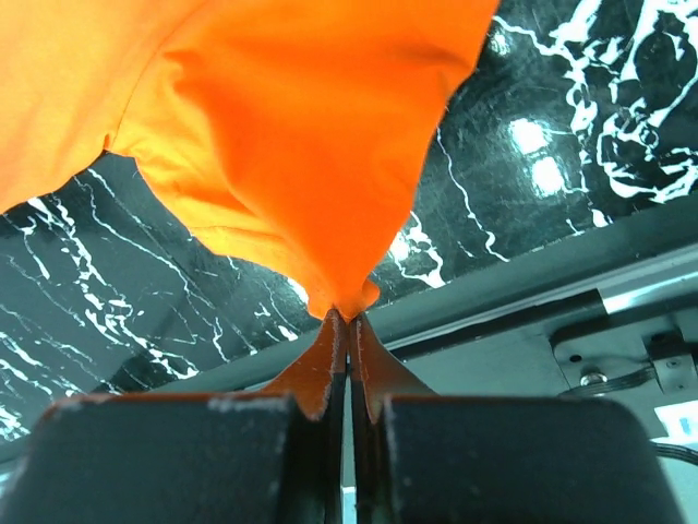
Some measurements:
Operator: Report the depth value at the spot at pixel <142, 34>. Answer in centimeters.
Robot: 19.1 cm.
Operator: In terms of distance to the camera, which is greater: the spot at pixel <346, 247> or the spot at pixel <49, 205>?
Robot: The spot at pixel <49, 205>.
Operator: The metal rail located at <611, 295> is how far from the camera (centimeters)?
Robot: 22.3 cm.
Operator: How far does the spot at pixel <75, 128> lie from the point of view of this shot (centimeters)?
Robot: 22.7 cm.
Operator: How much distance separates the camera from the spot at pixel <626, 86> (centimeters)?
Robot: 16.5 cm.
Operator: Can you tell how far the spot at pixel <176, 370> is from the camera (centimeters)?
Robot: 33.0 cm.
